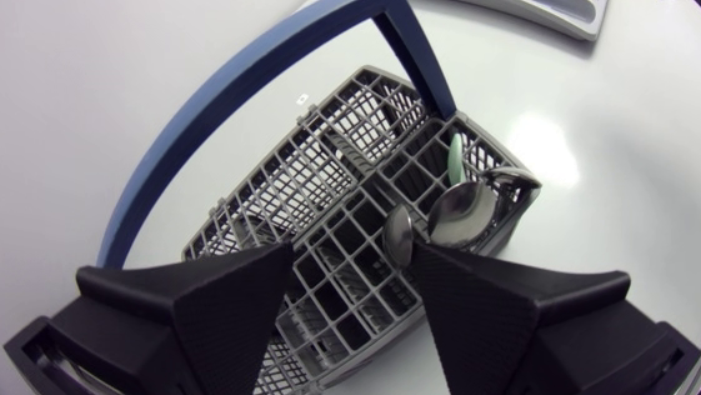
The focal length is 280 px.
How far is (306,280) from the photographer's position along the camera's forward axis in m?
0.149

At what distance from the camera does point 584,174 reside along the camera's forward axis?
0.646 feet

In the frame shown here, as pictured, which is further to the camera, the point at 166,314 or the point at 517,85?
the point at 517,85

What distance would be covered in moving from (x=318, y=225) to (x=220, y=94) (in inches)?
3.84

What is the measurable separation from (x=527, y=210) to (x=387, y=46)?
28.9cm

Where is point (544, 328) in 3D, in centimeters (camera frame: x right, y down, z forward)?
(3.7, 2.6, 4.1)

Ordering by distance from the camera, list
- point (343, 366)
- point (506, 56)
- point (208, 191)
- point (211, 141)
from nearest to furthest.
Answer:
point (343, 366) < point (506, 56) < point (208, 191) < point (211, 141)

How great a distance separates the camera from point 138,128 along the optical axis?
0.462 metres

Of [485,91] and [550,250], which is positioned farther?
[485,91]

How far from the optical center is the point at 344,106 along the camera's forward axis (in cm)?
18.5

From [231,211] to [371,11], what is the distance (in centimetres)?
15.6

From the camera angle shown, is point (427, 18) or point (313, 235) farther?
point (427, 18)

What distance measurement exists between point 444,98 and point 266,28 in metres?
0.577

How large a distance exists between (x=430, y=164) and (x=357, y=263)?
0.064 m

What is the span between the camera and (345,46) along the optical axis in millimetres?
400

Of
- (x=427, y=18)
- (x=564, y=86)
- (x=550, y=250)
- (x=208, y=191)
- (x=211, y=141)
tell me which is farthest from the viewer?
(x=211, y=141)

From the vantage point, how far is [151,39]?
0.382m

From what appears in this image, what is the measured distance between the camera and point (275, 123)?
1.308 feet

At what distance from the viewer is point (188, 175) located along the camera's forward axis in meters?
0.463

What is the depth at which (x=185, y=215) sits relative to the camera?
423 millimetres

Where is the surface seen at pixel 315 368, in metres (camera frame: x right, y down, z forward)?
(-0.019, 0.091, 0.130)

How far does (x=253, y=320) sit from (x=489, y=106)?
290 mm

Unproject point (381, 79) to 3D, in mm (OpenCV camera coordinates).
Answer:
(21, -79, 178)
